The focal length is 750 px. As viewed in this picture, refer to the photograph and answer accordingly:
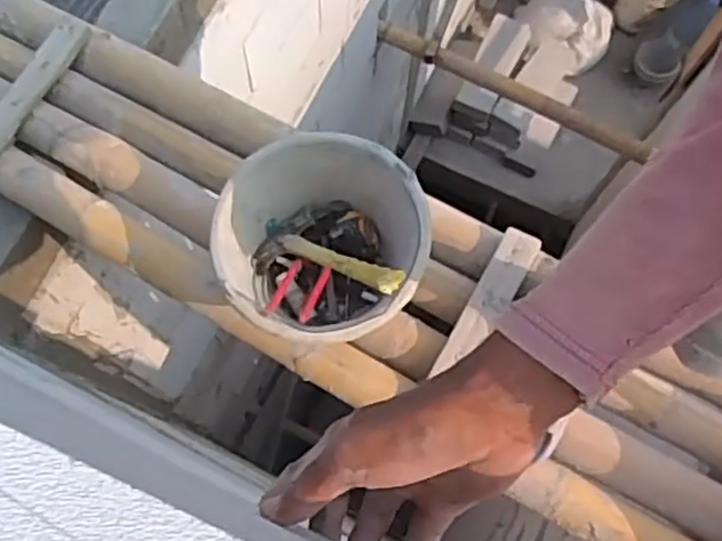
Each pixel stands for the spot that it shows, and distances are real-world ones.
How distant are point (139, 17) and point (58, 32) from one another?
6.62 inches

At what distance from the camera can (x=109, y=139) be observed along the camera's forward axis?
107.8cm

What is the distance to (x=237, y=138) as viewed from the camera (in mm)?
1085

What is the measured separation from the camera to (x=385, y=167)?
888mm

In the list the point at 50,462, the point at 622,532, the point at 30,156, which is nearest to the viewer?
the point at 50,462

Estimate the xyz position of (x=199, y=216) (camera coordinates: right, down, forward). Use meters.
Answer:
(-0.230, -0.077, 1.058)

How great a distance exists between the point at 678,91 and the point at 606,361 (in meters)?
2.63

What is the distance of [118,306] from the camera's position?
1.52m

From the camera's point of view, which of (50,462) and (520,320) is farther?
(520,320)

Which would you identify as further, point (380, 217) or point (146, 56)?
point (146, 56)

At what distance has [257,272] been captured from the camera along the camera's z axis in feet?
3.08

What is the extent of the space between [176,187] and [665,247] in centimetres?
84.5

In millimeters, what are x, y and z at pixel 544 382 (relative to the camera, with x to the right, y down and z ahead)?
(84, 52, 347)

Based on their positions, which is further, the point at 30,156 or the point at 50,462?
the point at 30,156

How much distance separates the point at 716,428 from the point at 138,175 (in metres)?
0.83

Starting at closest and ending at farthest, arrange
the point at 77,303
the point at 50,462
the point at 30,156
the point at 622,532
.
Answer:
1. the point at 50,462
2. the point at 622,532
3. the point at 30,156
4. the point at 77,303

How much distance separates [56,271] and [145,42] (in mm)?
400

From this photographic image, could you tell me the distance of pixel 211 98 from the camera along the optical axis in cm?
108.5

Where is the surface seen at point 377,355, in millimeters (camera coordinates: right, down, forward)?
(21, 111, 976)

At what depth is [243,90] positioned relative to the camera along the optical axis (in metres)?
1.69

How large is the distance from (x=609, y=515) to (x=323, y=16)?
4.650 feet

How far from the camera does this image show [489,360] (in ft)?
1.15

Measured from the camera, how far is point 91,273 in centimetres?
134.4
